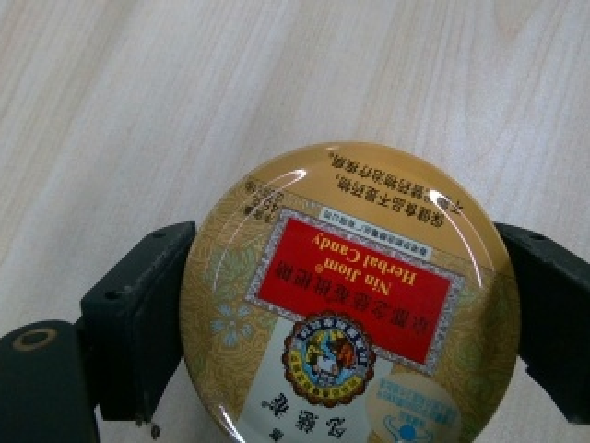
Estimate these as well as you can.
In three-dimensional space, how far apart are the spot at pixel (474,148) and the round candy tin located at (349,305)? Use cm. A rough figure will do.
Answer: Just about 7 centimetres.
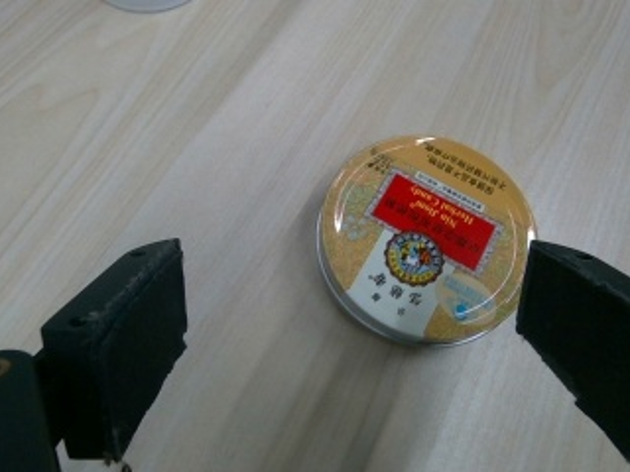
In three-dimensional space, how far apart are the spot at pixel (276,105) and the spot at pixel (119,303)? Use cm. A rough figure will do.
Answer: Just about 13 centimetres.
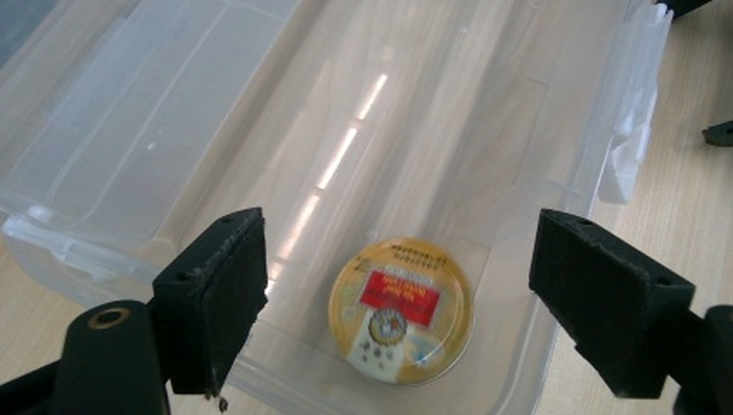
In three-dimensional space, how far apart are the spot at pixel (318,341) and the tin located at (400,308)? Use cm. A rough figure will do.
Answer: Just about 6 centimetres.
